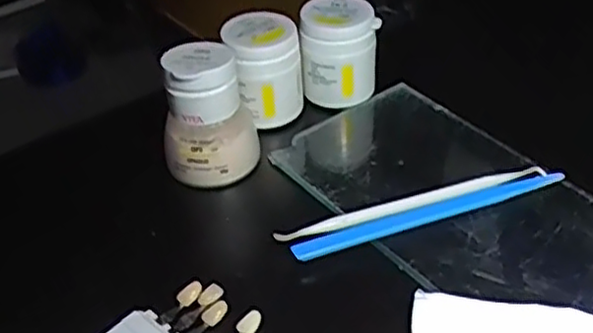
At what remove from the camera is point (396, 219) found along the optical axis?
0.34 m

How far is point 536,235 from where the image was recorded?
1.074 feet

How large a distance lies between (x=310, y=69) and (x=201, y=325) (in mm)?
163

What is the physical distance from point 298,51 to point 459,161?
10.6 centimetres

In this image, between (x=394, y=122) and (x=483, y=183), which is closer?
(x=483, y=183)

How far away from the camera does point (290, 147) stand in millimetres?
384

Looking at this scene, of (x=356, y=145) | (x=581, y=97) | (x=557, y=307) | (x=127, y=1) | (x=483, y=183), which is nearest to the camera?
(x=557, y=307)

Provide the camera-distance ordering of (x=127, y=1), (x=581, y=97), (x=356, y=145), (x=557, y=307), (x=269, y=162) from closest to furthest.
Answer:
1. (x=557, y=307)
2. (x=269, y=162)
3. (x=356, y=145)
4. (x=581, y=97)
5. (x=127, y=1)

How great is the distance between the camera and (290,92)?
1.302 feet

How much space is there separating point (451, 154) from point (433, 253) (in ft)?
0.29

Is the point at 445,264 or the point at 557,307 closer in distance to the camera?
the point at 557,307

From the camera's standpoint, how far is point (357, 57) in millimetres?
395

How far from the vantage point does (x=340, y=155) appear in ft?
1.45

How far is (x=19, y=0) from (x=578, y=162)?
655mm

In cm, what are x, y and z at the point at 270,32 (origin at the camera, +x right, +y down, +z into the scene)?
(-1.4, -7.0, 37.4)

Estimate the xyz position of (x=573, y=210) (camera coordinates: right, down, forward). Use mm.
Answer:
(132, 21, 338)

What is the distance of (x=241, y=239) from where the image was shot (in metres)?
0.40

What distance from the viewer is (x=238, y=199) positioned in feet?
1.25

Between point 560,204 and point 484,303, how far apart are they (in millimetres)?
83

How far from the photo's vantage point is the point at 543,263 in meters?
0.32

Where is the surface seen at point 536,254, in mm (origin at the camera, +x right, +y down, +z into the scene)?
(108, 40, 319)

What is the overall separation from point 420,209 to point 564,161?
0.35 m
